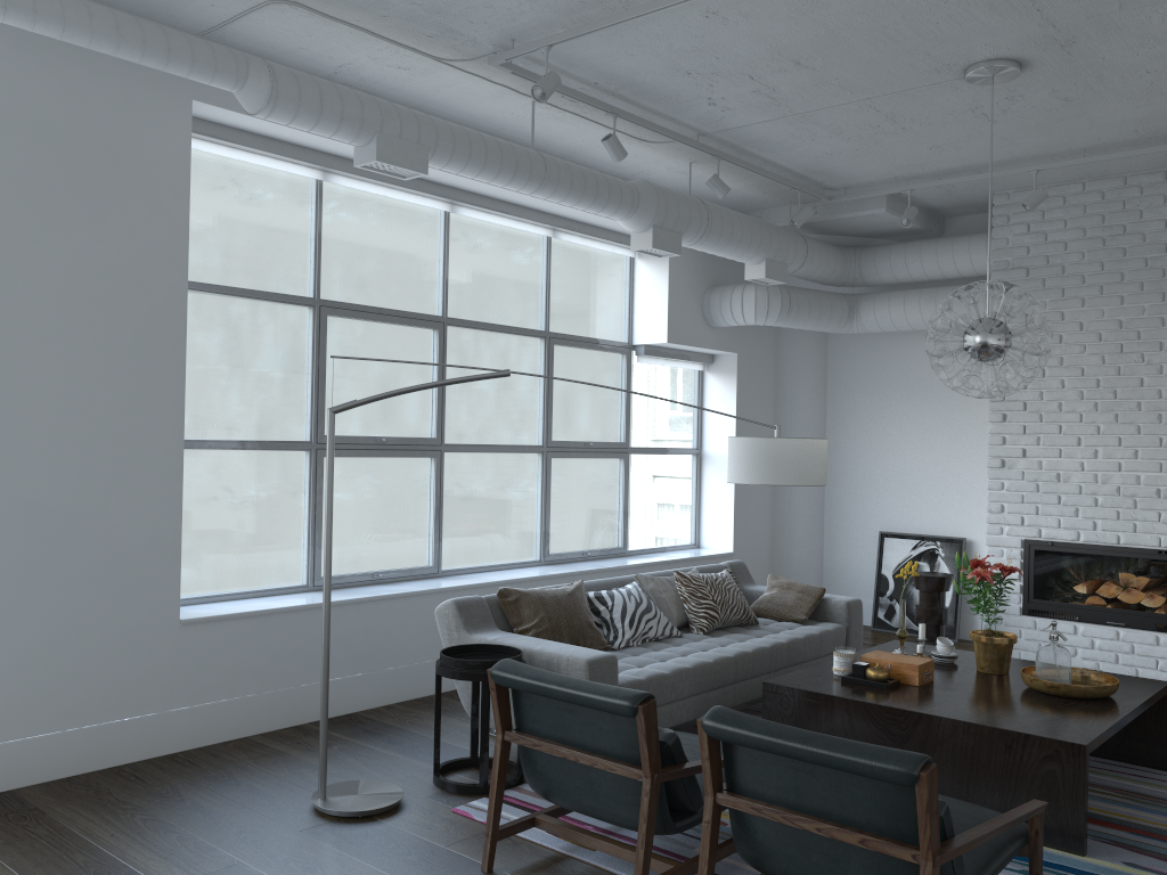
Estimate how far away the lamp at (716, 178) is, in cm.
600.1
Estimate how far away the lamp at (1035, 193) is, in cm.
615.3
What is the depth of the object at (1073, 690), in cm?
434.6
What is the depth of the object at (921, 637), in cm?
498.8
